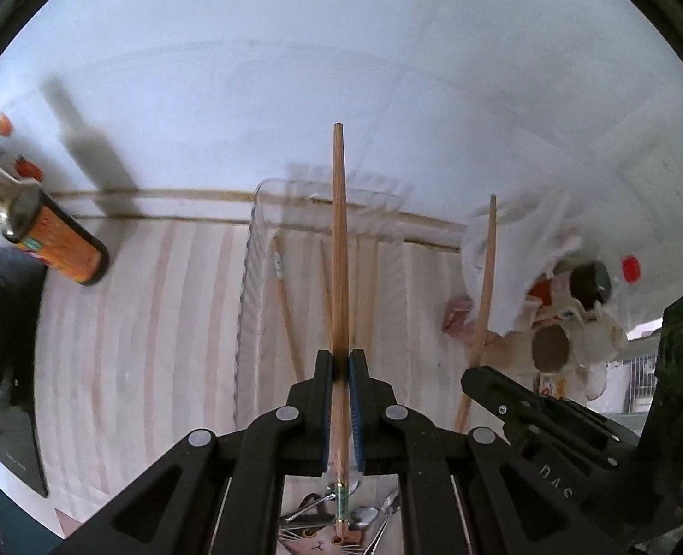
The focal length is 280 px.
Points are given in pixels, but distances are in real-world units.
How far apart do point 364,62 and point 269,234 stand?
0.746ft

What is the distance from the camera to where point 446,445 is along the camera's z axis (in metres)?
0.067

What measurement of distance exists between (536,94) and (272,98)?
0.195 m

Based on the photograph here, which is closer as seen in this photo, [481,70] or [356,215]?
[481,70]

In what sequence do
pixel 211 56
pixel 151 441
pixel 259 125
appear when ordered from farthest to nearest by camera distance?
pixel 151 441, pixel 259 125, pixel 211 56

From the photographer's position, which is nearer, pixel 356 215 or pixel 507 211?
pixel 507 211

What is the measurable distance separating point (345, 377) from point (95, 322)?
33.0cm

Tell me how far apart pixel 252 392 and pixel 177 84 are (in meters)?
0.294

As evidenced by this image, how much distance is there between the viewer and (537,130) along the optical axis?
170 millimetres

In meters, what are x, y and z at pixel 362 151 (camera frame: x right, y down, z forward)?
(0.019, -0.110, 0.230)

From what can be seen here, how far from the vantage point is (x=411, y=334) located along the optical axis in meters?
0.331

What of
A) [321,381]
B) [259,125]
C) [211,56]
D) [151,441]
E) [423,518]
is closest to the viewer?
[423,518]

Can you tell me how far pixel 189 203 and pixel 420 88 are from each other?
268mm

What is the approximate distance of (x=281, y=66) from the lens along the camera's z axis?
145 millimetres

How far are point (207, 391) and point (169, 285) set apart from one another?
12.8 cm

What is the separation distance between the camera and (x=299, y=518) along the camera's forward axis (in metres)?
0.237

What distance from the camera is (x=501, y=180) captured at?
24.3cm

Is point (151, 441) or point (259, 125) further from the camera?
point (151, 441)

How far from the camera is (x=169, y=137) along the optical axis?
0.197 m

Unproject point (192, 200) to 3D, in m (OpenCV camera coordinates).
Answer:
(-0.170, -0.089, 0.284)

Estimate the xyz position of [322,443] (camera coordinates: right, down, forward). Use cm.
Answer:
(-0.5, 4.6, 6.8)

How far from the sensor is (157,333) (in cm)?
26.7

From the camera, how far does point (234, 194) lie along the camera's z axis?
0.291 meters
